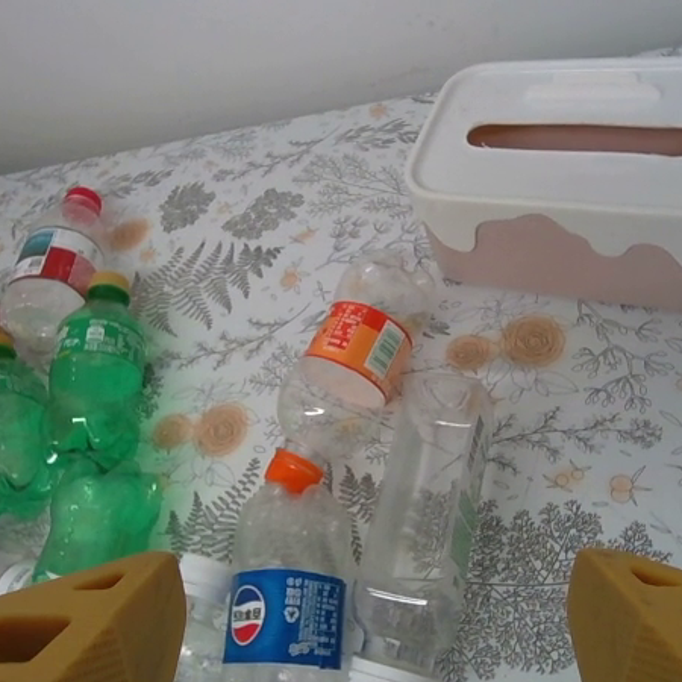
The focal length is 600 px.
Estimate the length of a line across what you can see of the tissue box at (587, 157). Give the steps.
Real size ≈ 14.4 cm
Edge pixels: (571, 296), (599, 60)
Size in pixels = √((599 - 571)² + (296 - 60)²) = 238 px
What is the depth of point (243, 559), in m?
0.298
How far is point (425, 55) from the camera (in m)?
0.565
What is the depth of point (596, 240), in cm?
32.5
